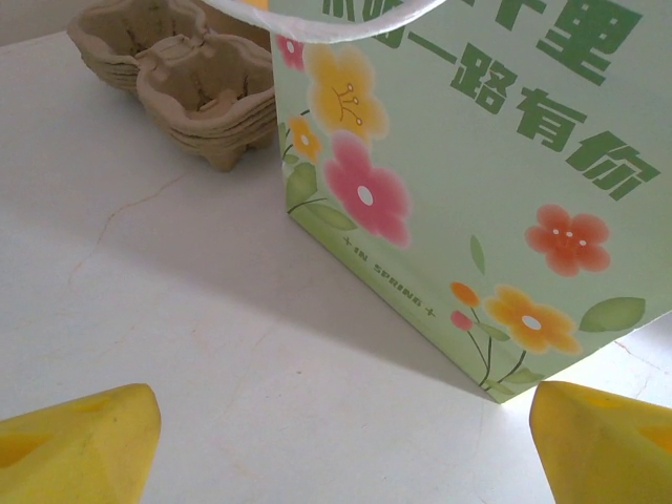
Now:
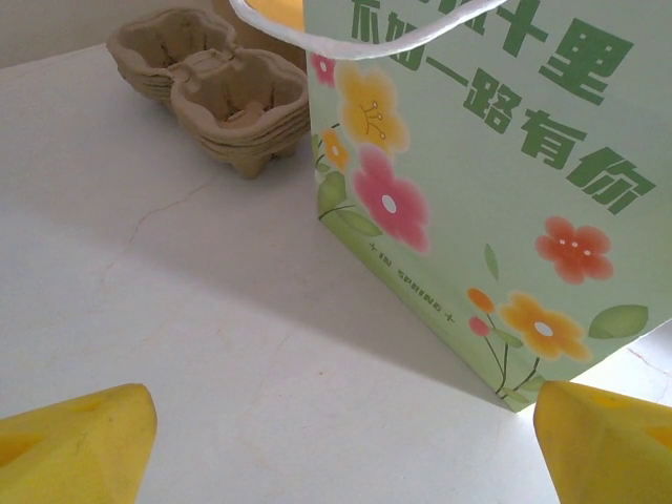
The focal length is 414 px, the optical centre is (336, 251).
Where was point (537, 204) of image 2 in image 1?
[524, 191]
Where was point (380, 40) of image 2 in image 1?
[356, 15]
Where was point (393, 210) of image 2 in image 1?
[369, 202]
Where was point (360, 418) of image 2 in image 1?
[343, 419]
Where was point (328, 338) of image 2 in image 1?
[308, 336]
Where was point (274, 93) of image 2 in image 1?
[247, 81]
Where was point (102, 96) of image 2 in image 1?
[65, 85]
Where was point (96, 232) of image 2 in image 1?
[59, 230]
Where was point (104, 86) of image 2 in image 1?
[67, 75]
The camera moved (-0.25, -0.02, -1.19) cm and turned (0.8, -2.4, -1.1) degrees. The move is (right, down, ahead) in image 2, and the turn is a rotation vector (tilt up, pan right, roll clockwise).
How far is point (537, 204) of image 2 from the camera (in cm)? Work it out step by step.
Same point in image 1: (524, 191)
Lens distortion: small
Without the rotation = (524, 191) rotated by (-0.8, 2.4, 1.1) degrees = (546, 200)
Shift in x = 546 − 537 = 9 px, too small to triangulate
Estimated depth ≈ 15.9 cm
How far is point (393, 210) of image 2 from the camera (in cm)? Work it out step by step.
Same point in image 1: (369, 202)
Lens distortion: small
Without the rotation = (369, 202) rotated by (-0.8, 2.4, 1.1) degrees = (387, 208)
Shift in x = 387 − 393 = -6 px, too small to triangulate
Estimated depth ≈ 24.8 cm
